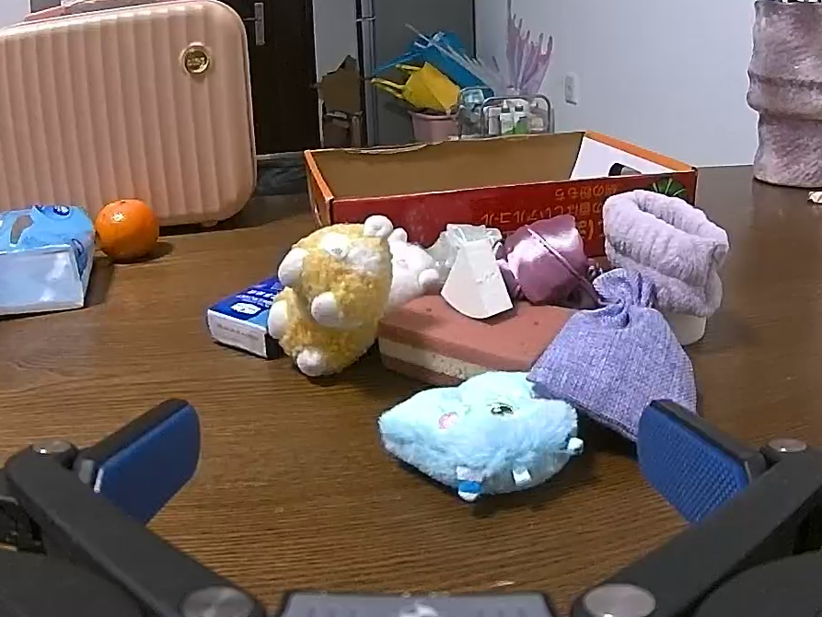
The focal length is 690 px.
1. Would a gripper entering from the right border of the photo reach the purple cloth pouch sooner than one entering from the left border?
Yes.
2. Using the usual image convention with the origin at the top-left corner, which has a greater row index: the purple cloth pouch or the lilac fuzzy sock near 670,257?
The purple cloth pouch.
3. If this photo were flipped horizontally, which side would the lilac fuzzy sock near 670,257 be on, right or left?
Left.
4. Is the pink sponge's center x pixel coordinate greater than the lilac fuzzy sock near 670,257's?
No.
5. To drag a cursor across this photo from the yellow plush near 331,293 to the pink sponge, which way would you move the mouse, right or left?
Right.
